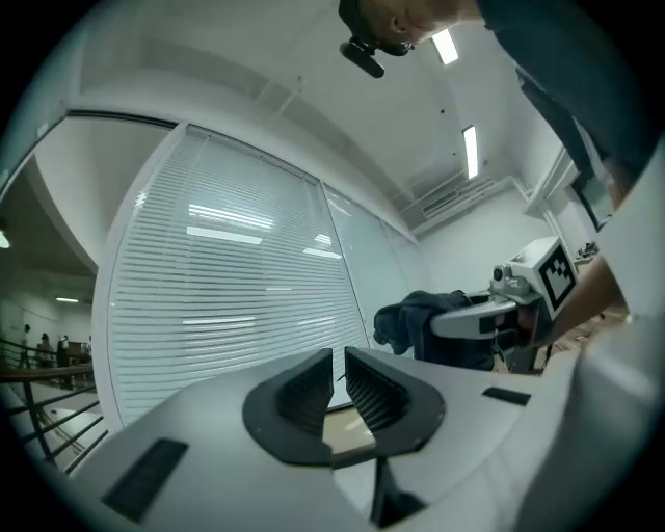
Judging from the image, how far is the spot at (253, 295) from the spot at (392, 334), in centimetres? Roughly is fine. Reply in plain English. The vector from the spot at (253, 295) to the spot at (392, 334) has a length of 53 centimetres.
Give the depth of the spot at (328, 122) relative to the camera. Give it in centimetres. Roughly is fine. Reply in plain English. The spot at (328, 122) appears at a camera distance of 142 centimetres.
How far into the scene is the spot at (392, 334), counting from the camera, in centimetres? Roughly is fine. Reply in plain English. The depth of the spot at (392, 334) is 18 centimetres.
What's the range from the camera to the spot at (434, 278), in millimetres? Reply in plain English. In camera coordinates, the spot at (434, 278) has a depth of 2664 millimetres.
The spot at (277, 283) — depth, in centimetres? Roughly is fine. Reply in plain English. The spot at (277, 283) is at a depth of 64 centimetres.
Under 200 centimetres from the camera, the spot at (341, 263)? Yes.
